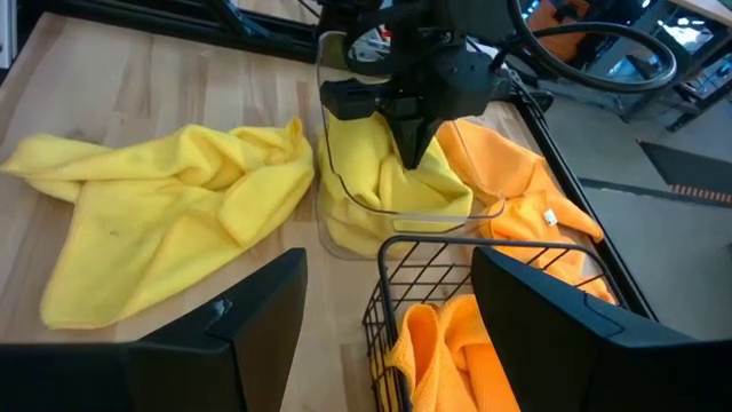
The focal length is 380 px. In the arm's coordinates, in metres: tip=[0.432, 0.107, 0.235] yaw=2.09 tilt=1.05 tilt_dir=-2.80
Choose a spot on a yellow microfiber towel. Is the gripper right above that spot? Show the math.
Yellow microfiber towel: at (181, 198)
Where the gripper would land: (289, 408)
Gap right in the picture ≈ -0.122 m
Gap up in the picture ≈ 0.158 m
Picture right, in the arm's axes = (cos(yaw), sin(yaw)) = (cos(2.09), sin(2.09)) = (-0.496, 0.868)
Picture up, in the arm's axes = (-sin(yaw), cos(yaw)) = (-0.868, -0.496)
Move = gap right × picture right + gap up × picture up = -0.122 × (-0.496, 0.868) + 0.158 × (-0.868, -0.496) = (-0.077, -0.184) m
Target = tip + move = (0.432, 0.107) + (-0.077, -0.184) = (0.355, -0.077) m
Length of the move = √((-0.077)² + (-0.184)²) = 0.199 m
Lined up (within 0.02 m)? 0.199 ≥ 0.02, so no
